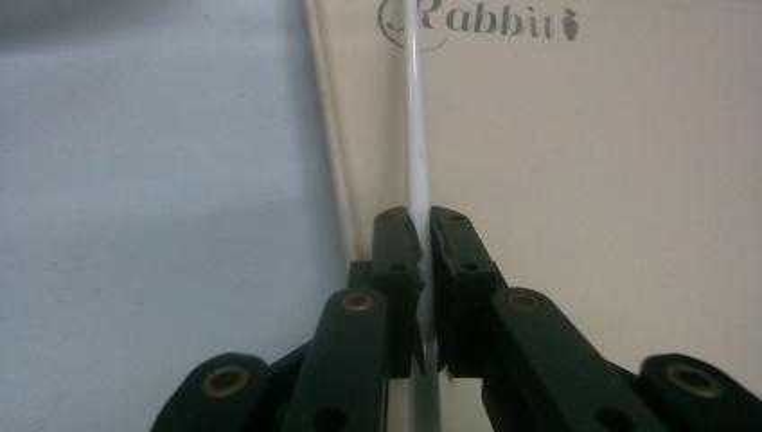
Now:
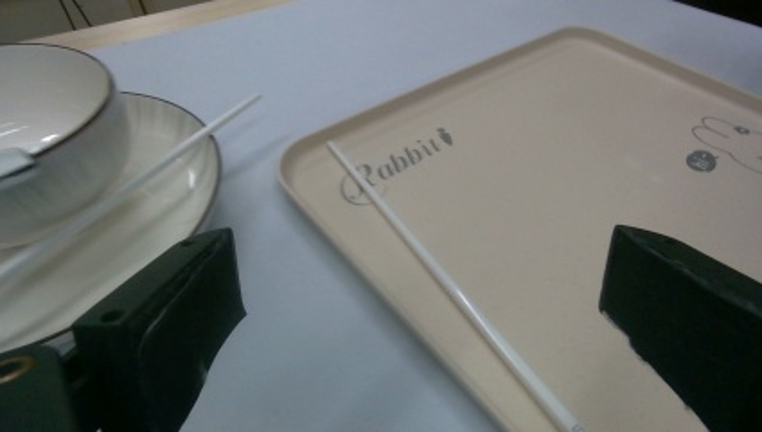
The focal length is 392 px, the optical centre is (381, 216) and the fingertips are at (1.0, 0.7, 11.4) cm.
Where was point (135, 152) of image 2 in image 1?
out of view
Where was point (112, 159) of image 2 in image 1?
out of view
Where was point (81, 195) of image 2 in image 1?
out of view
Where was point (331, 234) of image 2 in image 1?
[321, 55]
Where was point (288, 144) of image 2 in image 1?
out of view
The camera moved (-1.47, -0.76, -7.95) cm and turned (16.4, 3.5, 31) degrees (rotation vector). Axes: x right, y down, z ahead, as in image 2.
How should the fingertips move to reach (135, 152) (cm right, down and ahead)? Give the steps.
In image 1: out of view, so can't triangulate
Depth: about 23.9 cm
Right of the camera = (x - centre x) * depth / focal length = (135 - 381) * 23.9 / 392 = -15.0 cm
Down from the camera = (y - centre y) * depth / focal length = (152 - 216) * 23.9 / 392 = -3.9 cm
From the fingertips = (right, down, depth) - fingertips = (-15.0, -3.9, 23.9) - (1.0, 0.7, 11.4) = (-16.0, -4.6, 12.5) cm
Would the fingertips close on that exact spot? no
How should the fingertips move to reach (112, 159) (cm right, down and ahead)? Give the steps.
In image 1: out of view, so can't triangulate
Depth: about 18.4 cm
Right of the camera: about -12.8 cm
Down from the camera: about -2.7 cm
From the fingertips = (right, down, depth) - fingertips = (-12.8, -2.7, 18.4) - (1.0, 0.7, 11.4) = (-13.8, -3.4, 7.0) cm
Would the fingertips close on that exact spot? no
